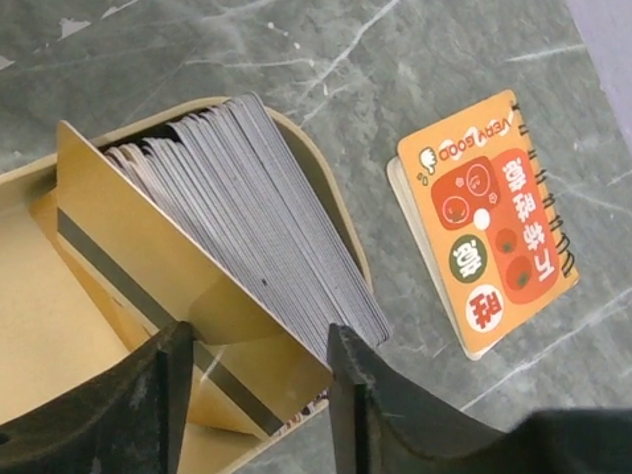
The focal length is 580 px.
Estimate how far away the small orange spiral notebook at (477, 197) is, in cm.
28.3
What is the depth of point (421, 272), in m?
0.260
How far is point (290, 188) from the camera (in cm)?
16.5
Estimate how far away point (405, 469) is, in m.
0.072
